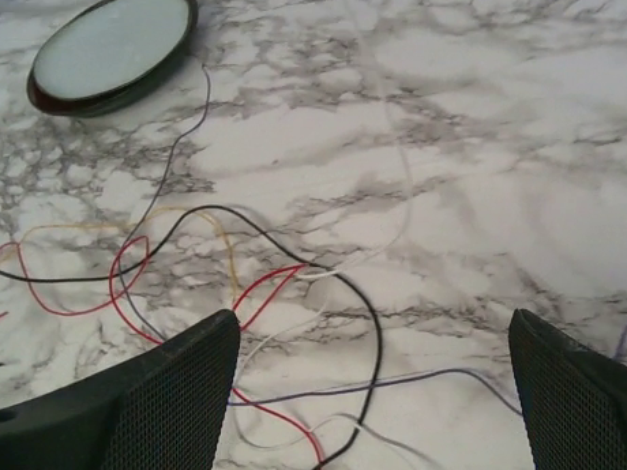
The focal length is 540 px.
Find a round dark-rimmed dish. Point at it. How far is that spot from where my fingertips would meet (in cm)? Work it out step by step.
Where the fingertips would meet: at (362, 325), depth ≈ 14.9 cm
Round dark-rimmed dish: at (136, 87), depth ≈ 51.0 cm
Ahead = object depth - fingertip depth = 51.0 - 14.9 = 36.1 cm
Right of the fingertips ≈ -23.0 cm
Down from the fingertips ≈ -18.3 cm
Straight-line distance = √(ahead² + right² + down²) = √(36.1² + (-23.0)² + (-18.3)²) = 46.6 cm
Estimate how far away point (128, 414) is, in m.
0.09
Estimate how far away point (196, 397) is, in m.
0.12
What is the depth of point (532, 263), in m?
0.33
